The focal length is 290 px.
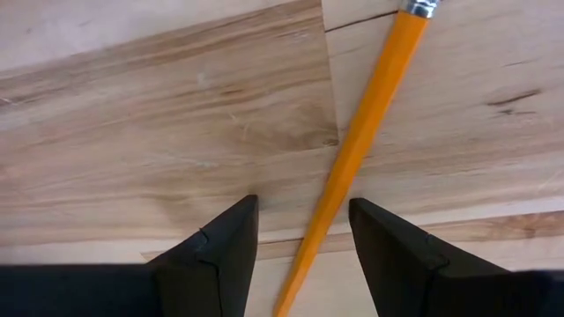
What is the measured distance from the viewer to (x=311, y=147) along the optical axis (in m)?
0.087

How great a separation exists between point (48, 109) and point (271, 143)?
0.068 meters

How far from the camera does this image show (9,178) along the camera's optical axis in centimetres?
10.4

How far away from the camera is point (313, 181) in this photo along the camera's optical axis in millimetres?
96

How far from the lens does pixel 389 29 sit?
6.6 cm

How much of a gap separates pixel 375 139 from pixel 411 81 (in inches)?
0.75

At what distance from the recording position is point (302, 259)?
0.118m

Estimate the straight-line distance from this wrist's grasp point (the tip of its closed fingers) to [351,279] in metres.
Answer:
0.045

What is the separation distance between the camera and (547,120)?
0.077m

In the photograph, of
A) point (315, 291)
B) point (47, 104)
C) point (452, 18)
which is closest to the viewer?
point (452, 18)

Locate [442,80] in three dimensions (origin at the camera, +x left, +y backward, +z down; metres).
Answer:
(-0.041, -0.072, -0.021)

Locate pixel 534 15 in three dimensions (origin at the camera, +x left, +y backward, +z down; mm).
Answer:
(-55, -63, -32)

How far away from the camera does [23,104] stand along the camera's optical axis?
85mm

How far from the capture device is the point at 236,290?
75mm

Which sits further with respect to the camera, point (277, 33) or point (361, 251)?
point (361, 251)

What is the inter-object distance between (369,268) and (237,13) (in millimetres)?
81

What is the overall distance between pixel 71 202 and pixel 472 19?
142 mm

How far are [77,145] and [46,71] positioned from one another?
0.025m

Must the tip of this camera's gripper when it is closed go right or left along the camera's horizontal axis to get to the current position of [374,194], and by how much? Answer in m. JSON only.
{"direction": "right", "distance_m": 0.021}

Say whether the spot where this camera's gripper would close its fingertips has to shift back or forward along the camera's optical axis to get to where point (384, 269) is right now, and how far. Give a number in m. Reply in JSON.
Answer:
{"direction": "back", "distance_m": 0.031}

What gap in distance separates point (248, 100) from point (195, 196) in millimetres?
45

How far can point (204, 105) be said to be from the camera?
81 millimetres

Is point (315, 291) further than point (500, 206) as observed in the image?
Yes

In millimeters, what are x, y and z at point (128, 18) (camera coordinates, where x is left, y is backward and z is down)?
(38, -68, -34)

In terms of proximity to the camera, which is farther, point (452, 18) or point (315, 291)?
point (315, 291)

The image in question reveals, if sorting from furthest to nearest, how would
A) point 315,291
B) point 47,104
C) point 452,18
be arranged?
point 315,291 > point 47,104 > point 452,18

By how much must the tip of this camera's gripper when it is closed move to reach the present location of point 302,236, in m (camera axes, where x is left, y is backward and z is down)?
(0.003, -0.004, 0.011)
